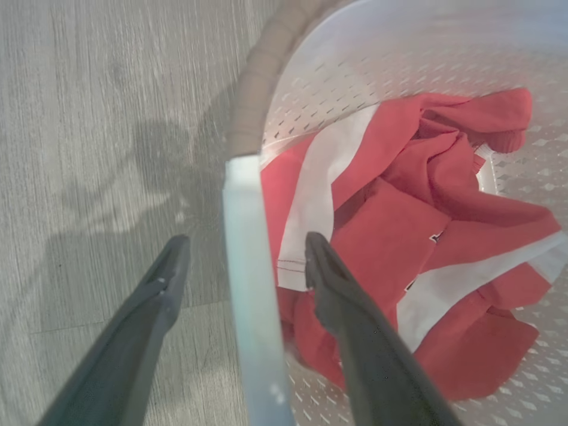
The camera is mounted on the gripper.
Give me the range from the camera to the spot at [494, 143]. 0.236 m
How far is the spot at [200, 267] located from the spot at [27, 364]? 0.139 m
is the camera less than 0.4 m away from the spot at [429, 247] Yes
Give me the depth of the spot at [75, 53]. 0.193 m
